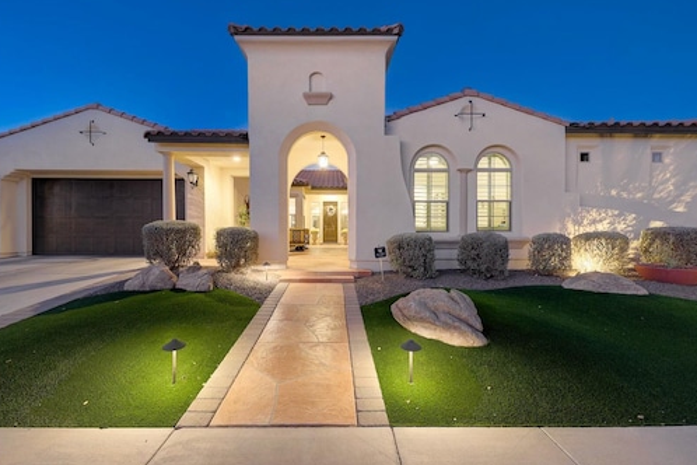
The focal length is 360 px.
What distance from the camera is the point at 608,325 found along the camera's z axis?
571 cm

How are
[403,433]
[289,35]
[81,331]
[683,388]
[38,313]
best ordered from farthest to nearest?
[289,35]
[38,313]
[81,331]
[683,388]
[403,433]

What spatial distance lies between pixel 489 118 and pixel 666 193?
5.66 m

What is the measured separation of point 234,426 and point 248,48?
9.13m

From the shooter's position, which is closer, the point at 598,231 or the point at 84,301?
the point at 84,301

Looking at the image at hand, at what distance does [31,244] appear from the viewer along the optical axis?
13.5m

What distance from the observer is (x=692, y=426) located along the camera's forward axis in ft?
10.8

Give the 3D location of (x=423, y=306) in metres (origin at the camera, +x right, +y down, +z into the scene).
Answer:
(1.13, 1.12, 5.45)

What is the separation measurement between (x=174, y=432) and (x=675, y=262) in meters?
10.8

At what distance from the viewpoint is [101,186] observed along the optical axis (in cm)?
1360

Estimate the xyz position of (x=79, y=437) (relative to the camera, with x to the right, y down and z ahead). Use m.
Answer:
(-2.25, 1.71, 2.89)

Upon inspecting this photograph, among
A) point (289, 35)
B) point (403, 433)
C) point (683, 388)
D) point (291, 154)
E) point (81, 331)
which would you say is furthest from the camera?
point (291, 154)

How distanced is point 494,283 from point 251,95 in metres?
7.70

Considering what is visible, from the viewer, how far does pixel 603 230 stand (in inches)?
400

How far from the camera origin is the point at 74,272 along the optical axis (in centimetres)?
988

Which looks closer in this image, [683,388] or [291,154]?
[683,388]

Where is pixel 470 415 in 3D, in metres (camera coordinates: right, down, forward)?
(1.14, 1.71, 3.36)

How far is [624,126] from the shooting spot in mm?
10208

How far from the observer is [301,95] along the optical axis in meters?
9.42

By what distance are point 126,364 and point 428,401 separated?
3.49 m

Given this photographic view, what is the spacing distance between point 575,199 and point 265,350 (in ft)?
31.5

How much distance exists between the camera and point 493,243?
841 centimetres

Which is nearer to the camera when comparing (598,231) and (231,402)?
(231,402)
